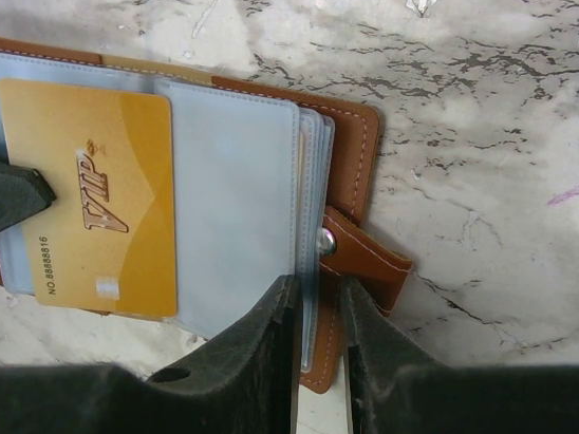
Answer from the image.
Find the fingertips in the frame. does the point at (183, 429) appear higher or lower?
lower
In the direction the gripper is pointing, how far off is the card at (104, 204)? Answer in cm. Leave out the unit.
2.7
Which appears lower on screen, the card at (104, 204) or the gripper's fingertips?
the gripper's fingertips
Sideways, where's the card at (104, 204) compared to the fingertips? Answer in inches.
left 3.0
